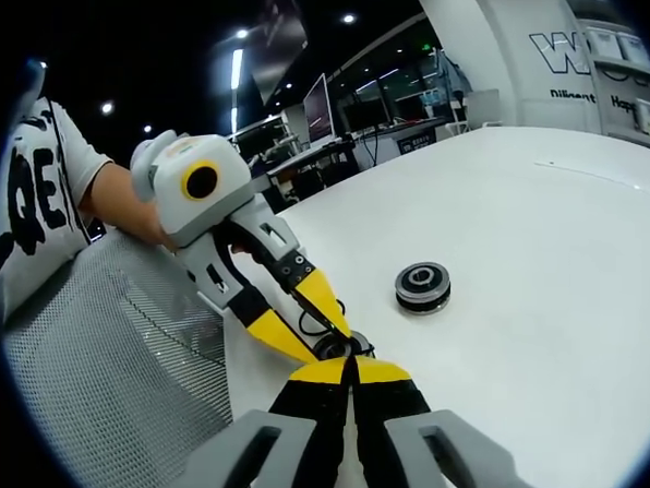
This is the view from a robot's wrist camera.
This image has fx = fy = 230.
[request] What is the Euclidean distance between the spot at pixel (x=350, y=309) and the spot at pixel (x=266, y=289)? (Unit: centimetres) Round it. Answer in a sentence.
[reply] Taking depth into account, the spot at pixel (x=350, y=309) and the spot at pixel (x=266, y=289) are 13 centimeters apart.
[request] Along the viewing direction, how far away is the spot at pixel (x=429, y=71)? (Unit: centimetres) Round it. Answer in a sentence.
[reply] The z-distance from the camera to the spot at pixel (x=429, y=71) is 246 centimeters.
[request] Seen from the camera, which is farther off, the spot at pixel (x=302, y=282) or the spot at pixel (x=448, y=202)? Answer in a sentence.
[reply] Comparing the spot at pixel (x=448, y=202) and the spot at pixel (x=302, y=282), the more distant object is the spot at pixel (x=448, y=202).
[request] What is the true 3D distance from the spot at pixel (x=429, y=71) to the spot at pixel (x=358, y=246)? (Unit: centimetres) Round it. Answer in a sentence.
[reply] Taking depth into account, the spot at pixel (x=429, y=71) and the spot at pixel (x=358, y=246) are 369 centimeters apart.
